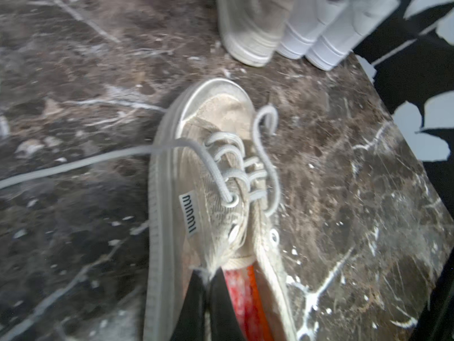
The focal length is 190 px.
finger-to-shoe at 252,20 gap:
264 mm.
